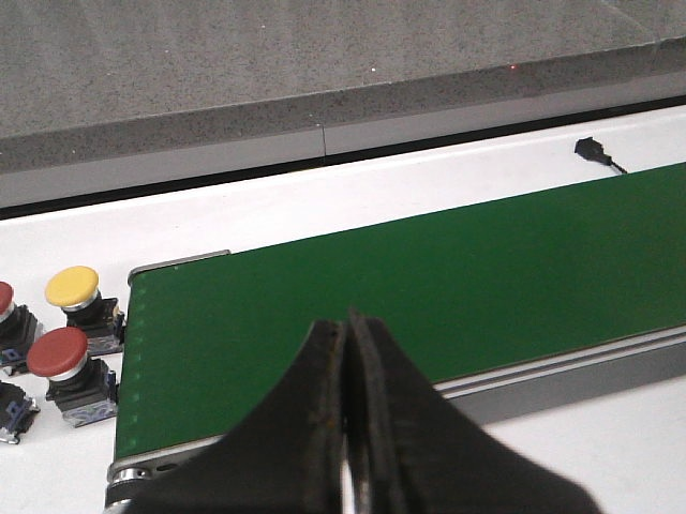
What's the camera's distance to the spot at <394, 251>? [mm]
The camera is 407 millimeters from the spot at <394, 251>.
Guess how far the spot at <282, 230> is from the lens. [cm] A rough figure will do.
The depth is 53 centimeters.
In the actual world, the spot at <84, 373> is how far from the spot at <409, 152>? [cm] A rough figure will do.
I'd say 41 centimeters.
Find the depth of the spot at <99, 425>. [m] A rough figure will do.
Somewhere near 0.39 meters.
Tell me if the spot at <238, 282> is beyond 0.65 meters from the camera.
No.
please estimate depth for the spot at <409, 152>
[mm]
620 millimeters or so.
